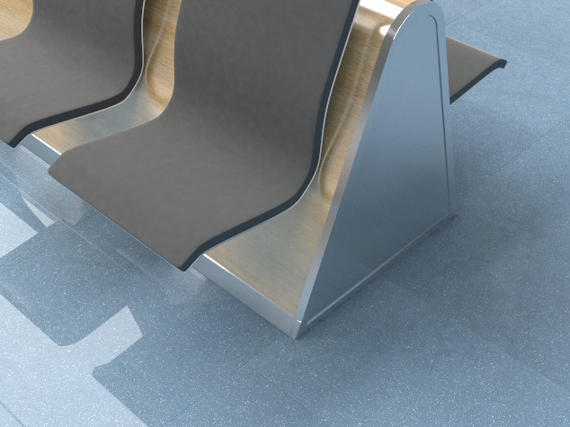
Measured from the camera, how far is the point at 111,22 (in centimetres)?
222

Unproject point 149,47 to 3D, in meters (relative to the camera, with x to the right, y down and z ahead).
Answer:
(-0.37, -0.45, 2.22)

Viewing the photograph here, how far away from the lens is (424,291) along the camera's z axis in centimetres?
219

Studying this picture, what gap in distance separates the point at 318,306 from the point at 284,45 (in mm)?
667

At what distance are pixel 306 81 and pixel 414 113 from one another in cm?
32

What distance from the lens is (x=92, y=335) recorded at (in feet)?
6.67

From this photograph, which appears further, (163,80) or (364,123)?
(163,80)

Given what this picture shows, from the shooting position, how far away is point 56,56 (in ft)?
7.80

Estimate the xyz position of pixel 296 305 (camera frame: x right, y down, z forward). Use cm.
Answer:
(3, 23, 202)

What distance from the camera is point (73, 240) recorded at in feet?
7.61

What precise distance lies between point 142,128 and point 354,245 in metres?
0.63

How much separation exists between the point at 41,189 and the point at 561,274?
1.59 metres

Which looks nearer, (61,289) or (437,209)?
(61,289)

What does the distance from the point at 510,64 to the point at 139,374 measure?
2047 millimetres

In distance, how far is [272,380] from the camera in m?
1.93

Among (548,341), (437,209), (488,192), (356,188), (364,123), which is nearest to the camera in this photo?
(364,123)

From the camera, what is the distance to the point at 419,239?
2331mm

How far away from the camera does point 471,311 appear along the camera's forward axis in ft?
7.00

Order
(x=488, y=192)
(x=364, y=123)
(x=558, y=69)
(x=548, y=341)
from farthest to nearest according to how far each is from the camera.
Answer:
1. (x=558, y=69)
2. (x=488, y=192)
3. (x=548, y=341)
4. (x=364, y=123)

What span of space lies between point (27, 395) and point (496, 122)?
6.08 feet

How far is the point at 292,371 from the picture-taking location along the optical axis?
6.42 ft

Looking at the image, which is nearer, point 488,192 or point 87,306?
point 87,306

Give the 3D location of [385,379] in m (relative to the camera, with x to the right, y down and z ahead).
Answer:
(0.25, 0.41, 1.94)
